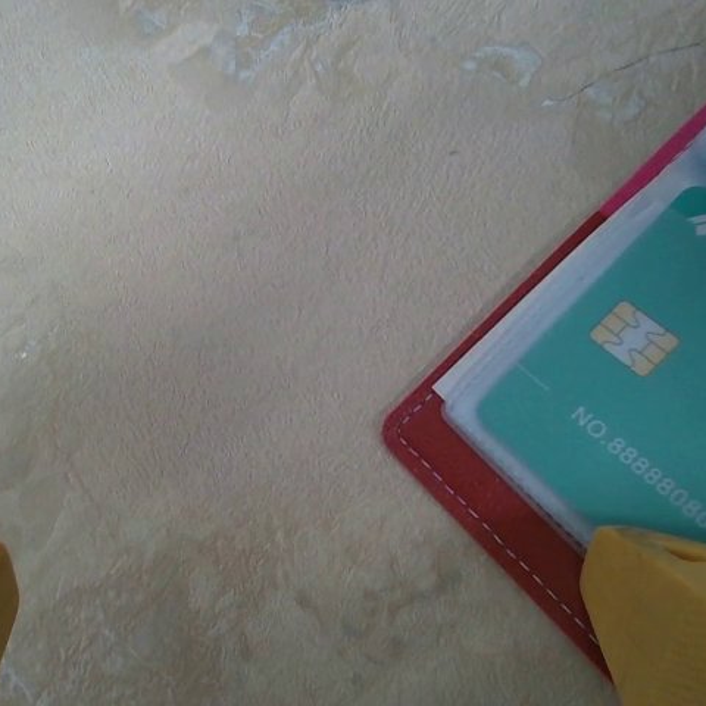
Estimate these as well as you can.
Teleop question: on the wrist feed, do I drive up or down to aim at the teal card seen at (633, 405)?

up

Tell me how far the end effector's fingertips are from the red card holder seen at (518, 536). (in mm) Leave out the unit.

40

Tell me the distance from the camera to the teal card seen at (633, 405). (in mm) Leave out the unit.

94

